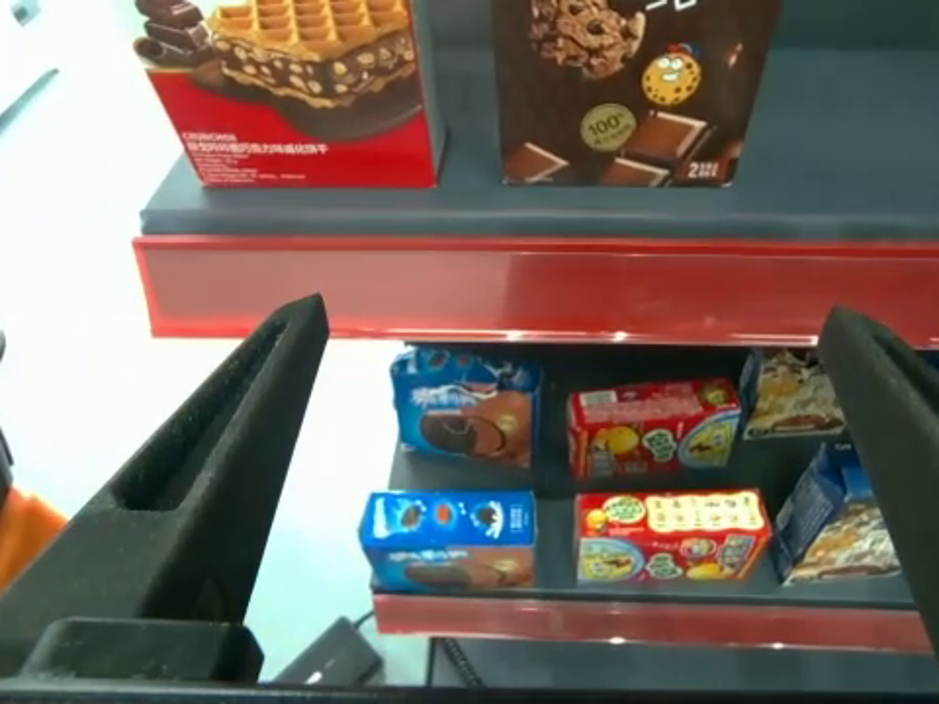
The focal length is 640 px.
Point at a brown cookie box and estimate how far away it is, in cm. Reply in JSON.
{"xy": [611, 124], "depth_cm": 21.0}
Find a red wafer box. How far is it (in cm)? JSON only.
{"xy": [290, 79], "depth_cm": 19.9}
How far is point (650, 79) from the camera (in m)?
0.197
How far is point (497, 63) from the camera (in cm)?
19.6
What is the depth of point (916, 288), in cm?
21.9
